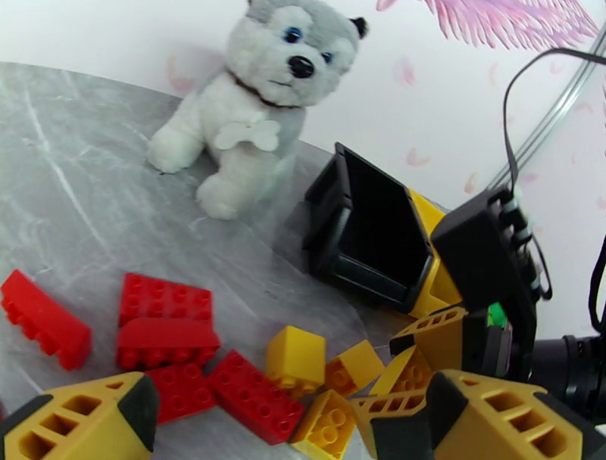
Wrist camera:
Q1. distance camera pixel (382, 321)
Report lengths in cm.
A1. 32.5cm

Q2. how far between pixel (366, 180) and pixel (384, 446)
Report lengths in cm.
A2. 33.1cm

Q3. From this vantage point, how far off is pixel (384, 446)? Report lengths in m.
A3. 0.134m

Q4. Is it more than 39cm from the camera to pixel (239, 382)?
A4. no

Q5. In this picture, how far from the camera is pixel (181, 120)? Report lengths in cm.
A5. 28.3cm

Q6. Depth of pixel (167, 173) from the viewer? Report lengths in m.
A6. 0.299m

